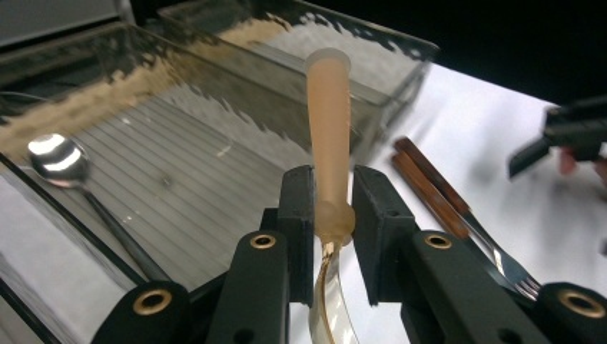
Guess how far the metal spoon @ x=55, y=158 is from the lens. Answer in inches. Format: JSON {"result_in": 9.5}
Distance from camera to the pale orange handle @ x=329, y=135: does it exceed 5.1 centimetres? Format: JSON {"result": true}
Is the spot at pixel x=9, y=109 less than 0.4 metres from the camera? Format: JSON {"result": true}
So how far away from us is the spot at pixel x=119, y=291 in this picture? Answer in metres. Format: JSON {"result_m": 0.196}
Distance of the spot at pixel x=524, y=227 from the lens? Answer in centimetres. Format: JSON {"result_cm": 26.8}
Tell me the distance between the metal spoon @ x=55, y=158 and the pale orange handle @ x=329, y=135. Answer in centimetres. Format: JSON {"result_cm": 24.8}
